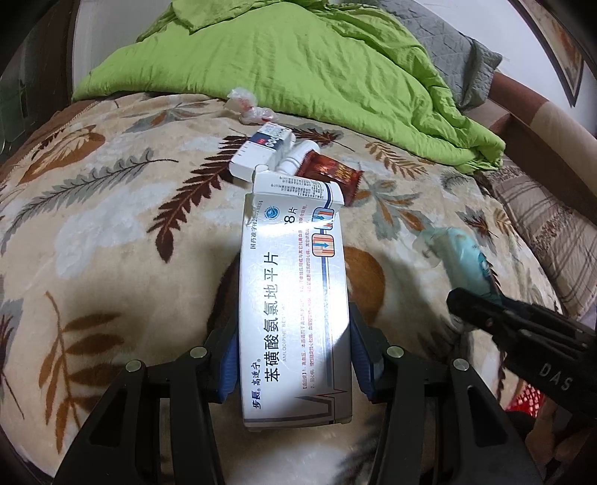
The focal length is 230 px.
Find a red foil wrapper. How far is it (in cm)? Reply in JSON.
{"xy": [320, 167], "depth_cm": 24.0}
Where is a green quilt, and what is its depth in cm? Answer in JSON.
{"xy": [347, 66], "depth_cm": 43.8}
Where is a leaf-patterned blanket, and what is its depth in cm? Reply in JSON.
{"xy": [121, 218], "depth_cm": 15.0}
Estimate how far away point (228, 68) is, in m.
0.355
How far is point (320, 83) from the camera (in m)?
0.437
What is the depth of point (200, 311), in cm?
12.7
